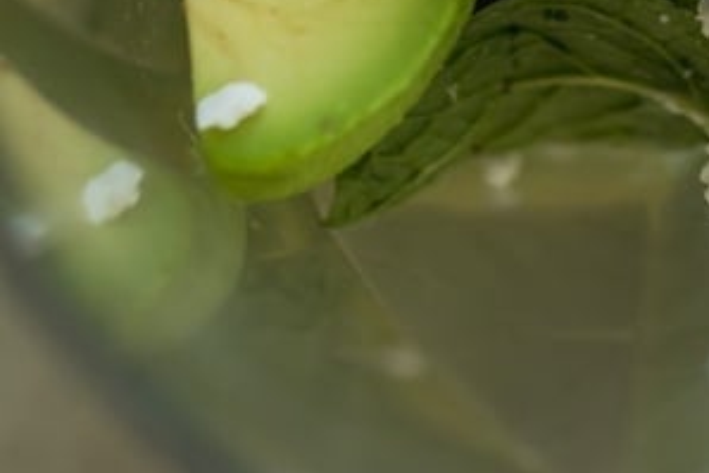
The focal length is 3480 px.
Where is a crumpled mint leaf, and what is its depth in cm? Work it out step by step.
Pixel: (553, 84)
Edges: (334, 188), (705, 36)
Apparent span = √((705 − 334)² + (188 − 36)²) = 401 px
Actual span ≈ 4.5 cm
Depth = focal length × actual span ÷ apparent span = 3480 × 4.5 ÷ 401 = 39.1 cm
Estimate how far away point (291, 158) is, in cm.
35.9
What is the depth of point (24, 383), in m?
0.476
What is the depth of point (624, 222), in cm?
40.9
